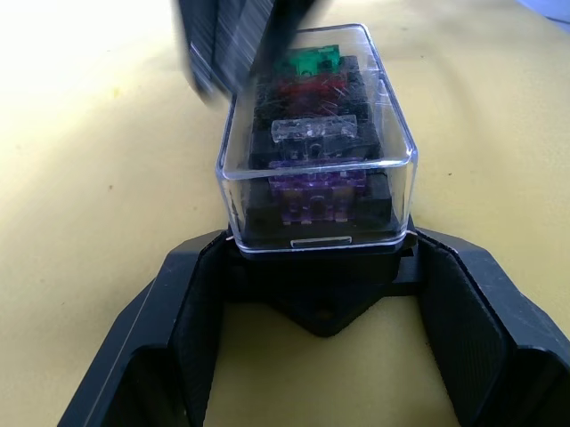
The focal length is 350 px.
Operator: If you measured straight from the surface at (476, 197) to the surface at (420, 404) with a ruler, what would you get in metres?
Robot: 0.067
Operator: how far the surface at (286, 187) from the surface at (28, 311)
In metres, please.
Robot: 0.084
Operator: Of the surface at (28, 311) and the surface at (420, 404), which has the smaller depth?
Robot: surface at (420, 404)
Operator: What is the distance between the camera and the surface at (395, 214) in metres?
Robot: 0.075
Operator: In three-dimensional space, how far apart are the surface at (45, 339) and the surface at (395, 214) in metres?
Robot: 0.095
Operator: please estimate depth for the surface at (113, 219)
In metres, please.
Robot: 0.120
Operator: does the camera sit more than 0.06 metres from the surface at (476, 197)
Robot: Yes
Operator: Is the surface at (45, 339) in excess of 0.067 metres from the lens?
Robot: Yes
